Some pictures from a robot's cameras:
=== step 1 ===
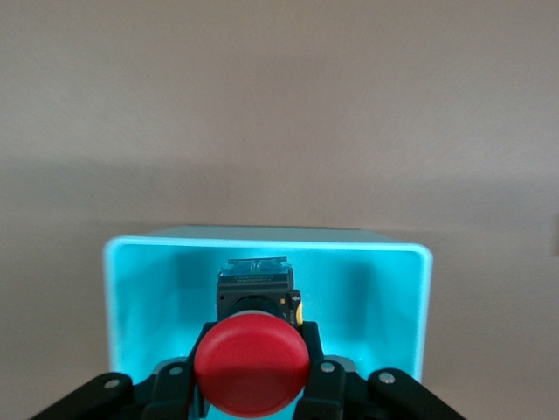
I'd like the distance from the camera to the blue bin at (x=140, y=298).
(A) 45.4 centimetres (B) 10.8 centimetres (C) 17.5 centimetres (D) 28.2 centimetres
C
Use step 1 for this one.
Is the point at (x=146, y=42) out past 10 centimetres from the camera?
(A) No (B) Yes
B
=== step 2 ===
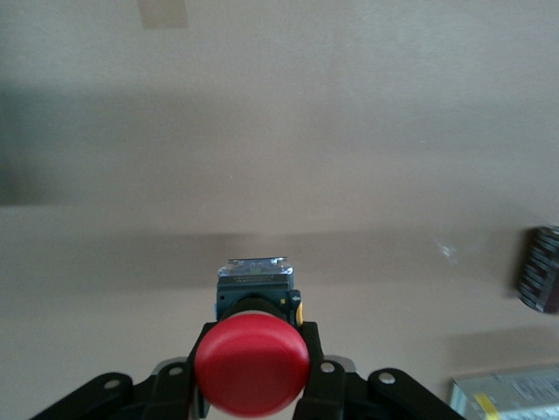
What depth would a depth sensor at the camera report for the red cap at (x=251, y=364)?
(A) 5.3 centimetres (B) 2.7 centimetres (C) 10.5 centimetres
C
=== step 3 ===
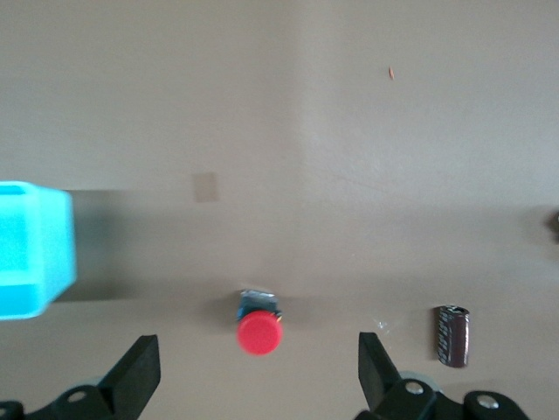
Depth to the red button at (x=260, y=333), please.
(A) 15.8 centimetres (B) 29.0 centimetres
B
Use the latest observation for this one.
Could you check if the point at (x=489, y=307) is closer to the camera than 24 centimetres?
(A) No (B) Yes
A
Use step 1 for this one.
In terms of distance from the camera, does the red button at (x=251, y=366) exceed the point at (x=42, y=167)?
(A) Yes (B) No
B
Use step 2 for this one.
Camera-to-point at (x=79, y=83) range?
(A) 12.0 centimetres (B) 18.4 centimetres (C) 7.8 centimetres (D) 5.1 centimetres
B
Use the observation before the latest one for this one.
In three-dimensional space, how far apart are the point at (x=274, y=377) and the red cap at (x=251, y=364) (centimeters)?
0.8 centimetres
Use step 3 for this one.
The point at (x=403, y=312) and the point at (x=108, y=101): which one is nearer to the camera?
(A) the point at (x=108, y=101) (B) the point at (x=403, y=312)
A
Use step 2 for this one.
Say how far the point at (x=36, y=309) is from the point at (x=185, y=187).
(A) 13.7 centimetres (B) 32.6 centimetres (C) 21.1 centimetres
A
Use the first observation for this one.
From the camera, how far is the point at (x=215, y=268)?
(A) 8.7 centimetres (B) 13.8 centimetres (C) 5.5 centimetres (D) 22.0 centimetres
D
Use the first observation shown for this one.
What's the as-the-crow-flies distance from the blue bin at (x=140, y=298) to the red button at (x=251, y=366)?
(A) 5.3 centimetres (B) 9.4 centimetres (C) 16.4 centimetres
B
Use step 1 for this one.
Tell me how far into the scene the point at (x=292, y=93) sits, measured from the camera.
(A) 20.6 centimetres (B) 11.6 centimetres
A
